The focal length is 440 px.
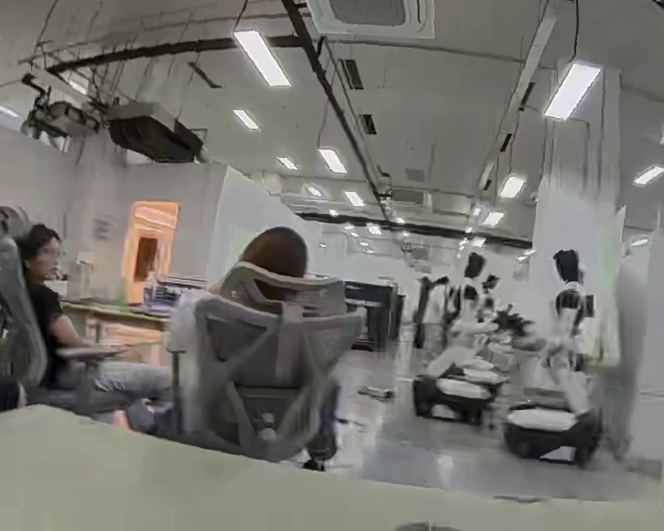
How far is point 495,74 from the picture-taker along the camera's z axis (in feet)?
20.790

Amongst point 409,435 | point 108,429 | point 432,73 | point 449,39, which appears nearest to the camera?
point 108,429

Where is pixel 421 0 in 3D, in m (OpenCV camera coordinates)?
(0.559, -2.057, 2.971)

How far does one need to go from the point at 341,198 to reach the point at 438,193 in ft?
6.533

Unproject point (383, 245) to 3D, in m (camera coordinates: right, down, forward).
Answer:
(0.997, -0.405, 8.568)

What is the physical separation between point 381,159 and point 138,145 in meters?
4.817

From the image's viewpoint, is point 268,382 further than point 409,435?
No

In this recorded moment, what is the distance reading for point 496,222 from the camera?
316.23 inches

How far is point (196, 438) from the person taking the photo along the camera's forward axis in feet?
4.682

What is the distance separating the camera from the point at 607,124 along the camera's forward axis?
5455 mm

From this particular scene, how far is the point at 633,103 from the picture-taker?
5.724 meters

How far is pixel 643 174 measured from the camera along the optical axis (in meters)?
6.295

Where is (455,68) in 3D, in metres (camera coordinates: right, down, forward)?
(1.843, -3.271, 6.574)

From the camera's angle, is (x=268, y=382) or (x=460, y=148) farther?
(x=460, y=148)

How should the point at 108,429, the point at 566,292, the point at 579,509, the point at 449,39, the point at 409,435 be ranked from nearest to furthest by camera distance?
the point at 579,509
the point at 108,429
the point at 566,292
the point at 409,435
the point at 449,39

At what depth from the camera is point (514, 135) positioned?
274.63 inches

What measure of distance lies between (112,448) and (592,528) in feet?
4.078

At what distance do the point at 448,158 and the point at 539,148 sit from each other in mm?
2287

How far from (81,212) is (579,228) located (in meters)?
8.206

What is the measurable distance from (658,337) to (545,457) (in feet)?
4.009

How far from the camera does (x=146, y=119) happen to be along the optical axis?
6.373 metres

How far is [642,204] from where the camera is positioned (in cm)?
662.7
